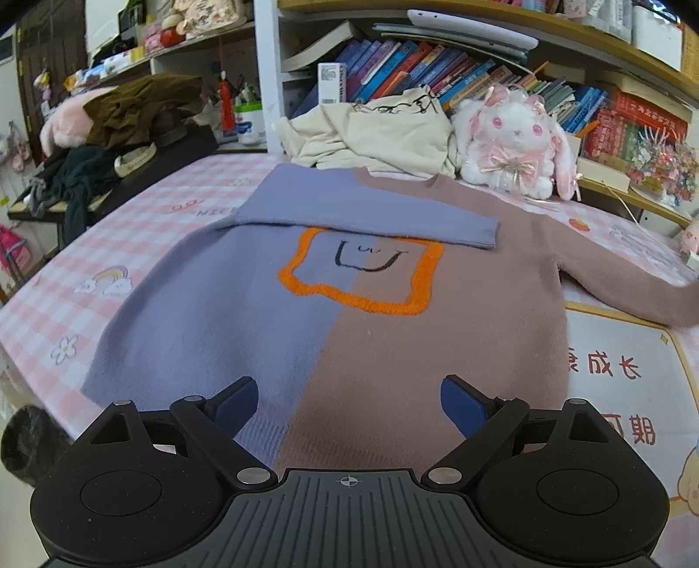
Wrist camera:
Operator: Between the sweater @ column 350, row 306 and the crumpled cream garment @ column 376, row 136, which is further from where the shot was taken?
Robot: The crumpled cream garment.
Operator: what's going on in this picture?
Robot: a two-tone lavender and brown top with an orange fuzzy outline is spread on a pink checkered tablecloth, with a plush rabbit, a cream cloth and a row of books behind it and a black gripper in front.
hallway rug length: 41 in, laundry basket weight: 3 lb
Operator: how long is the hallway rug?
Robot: the hallway rug is 41 in long.
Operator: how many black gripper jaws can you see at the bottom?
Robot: there are two black gripper jaws.
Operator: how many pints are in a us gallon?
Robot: eight pints
